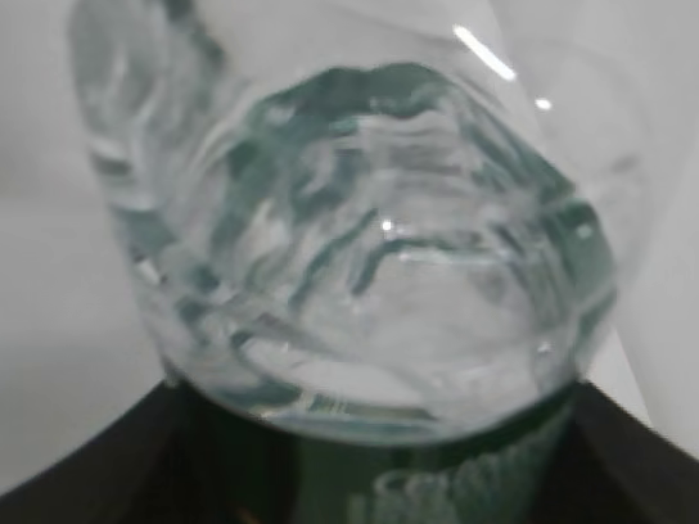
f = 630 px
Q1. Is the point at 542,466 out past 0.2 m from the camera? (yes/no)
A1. No

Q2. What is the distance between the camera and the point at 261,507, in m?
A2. Its depth is about 0.073 m.

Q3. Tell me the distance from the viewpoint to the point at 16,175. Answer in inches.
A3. 6.9 in or so.

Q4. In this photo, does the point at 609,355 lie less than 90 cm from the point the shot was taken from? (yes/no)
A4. Yes

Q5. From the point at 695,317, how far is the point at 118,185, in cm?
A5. About 34.0 cm, straight-line.

